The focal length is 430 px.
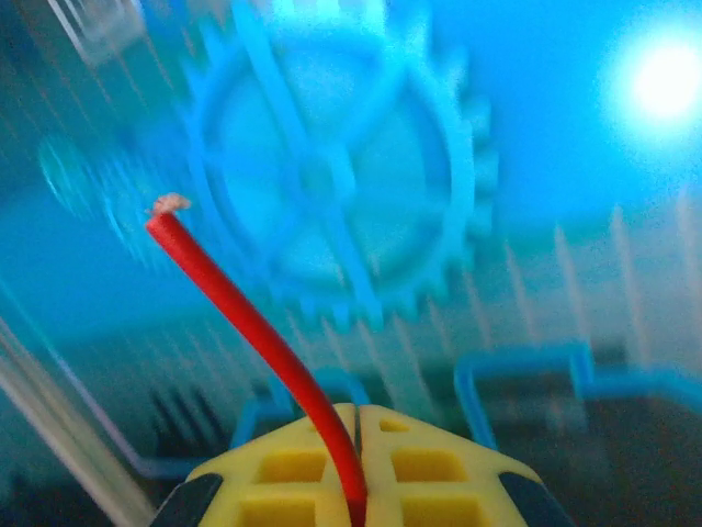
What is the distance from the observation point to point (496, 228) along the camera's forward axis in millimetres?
327

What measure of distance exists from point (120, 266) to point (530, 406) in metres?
0.466

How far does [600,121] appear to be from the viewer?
271 mm

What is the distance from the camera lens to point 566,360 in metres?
0.355

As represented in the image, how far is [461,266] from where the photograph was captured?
35.1cm

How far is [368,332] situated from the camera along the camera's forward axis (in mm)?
416

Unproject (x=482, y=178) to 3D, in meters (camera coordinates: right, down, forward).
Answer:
(0.095, -0.066, 0.314)

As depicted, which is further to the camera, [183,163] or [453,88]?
[183,163]

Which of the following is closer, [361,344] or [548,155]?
[548,155]

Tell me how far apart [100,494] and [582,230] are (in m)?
0.838

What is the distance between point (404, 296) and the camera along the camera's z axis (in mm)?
384

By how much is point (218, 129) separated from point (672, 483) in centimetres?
50.2

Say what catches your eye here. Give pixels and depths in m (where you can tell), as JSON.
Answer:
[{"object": "red cable", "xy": [236, 305]}, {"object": "blue back wall", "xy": [548, 132], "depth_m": 0.284}]

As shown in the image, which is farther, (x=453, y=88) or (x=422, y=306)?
(x=422, y=306)

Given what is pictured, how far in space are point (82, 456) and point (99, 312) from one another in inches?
12.71

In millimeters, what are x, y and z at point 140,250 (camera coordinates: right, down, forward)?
(-236, -19, 476)

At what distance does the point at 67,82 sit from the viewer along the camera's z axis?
405 millimetres

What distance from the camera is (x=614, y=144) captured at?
274 millimetres
